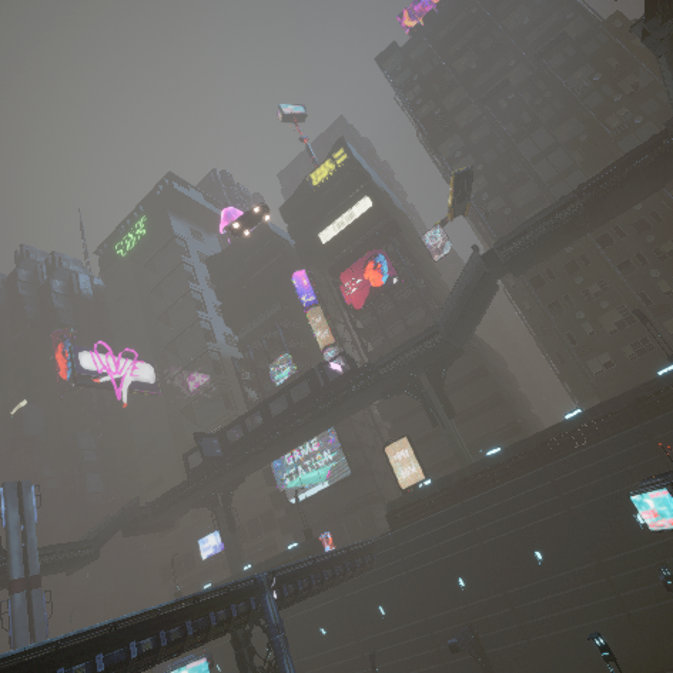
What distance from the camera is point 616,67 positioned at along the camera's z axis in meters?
43.9

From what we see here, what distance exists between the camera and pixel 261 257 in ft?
203

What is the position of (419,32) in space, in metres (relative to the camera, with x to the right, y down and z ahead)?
(9.76, -35.77, 56.92)

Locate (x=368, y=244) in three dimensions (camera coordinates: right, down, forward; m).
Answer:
(3.55, -10.26, 52.82)

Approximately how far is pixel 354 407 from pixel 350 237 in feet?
77.1

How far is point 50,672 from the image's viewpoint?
14463 mm

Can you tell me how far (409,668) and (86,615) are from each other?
66830 mm

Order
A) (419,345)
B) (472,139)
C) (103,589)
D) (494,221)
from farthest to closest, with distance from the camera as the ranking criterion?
(103,589) > (472,139) > (494,221) > (419,345)

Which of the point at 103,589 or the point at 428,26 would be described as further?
the point at 103,589

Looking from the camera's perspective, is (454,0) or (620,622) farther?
(454,0)

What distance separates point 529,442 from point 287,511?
1255 inches

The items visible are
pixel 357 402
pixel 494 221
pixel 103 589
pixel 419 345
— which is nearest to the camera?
pixel 419 345

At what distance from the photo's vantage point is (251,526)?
193 feet

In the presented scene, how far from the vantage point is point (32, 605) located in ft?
111

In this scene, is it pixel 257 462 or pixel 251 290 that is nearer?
pixel 257 462

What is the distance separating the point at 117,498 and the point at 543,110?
80.5 metres

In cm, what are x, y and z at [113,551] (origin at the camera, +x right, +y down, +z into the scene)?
(-3639, 3502, 7124)

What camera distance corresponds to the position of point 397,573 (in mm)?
32288

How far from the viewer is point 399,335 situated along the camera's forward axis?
49622 mm

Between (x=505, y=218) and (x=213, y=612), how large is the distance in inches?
1590

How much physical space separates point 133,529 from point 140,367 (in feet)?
101

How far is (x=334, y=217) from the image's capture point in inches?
2236

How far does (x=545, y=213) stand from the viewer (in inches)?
1315
